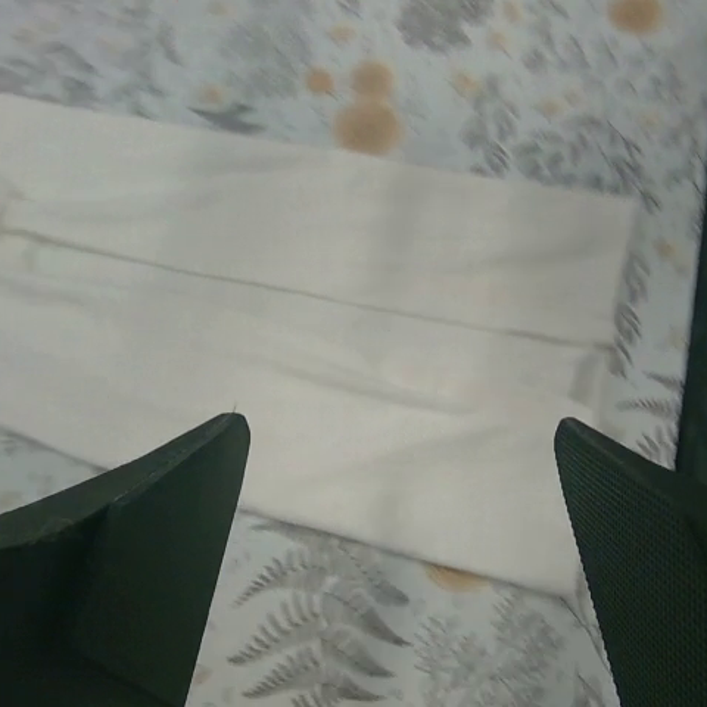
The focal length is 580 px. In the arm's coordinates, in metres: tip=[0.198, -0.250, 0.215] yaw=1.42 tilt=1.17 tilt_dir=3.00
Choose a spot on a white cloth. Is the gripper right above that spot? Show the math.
White cloth: pixel (402, 323)
Spot straight below the gripper: (411, 488)
Offset right in the image: about -0.006 m
Offset up in the image: about 0.103 m
Image right, in the arm's axes = (cos(yaw), sin(yaw)) = (cos(1.42), sin(1.42)) = (0.150, 0.989)
Image up, in the arm's axes = (-sin(yaw), cos(yaw)) = (-0.989, 0.150)
Move = offset right * image right + offset up * image up = -0.006 * (0.150, 0.989) + 0.103 * (-0.989, 0.150) = (-0.103, 0.010) m
Goal = tip + move = (0.198, -0.250) + (-0.103, 0.010) = (0.095, -0.240) m
Distance to move = sqrt((-0.103)^2 + 0.010^2) = 0.103 m
Lined up (within 0.02 m)? 0.103 >= 0.02, so no
